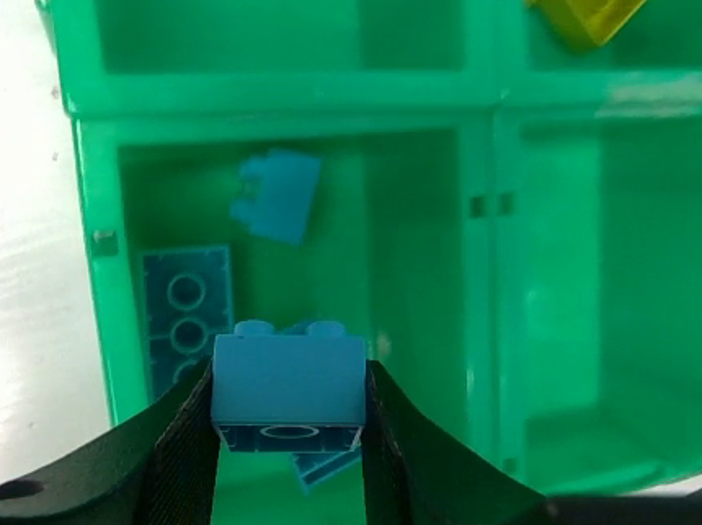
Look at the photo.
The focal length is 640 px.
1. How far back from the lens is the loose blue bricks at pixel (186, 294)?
227 mm
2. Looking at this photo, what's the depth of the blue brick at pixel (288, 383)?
130 mm
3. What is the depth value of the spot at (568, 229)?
307 mm
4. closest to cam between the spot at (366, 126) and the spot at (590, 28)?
the spot at (366, 126)
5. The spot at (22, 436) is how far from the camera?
233 mm
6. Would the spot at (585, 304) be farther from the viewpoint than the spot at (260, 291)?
yes
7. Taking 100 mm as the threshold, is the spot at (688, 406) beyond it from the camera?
yes
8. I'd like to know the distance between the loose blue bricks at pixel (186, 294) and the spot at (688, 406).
215 mm
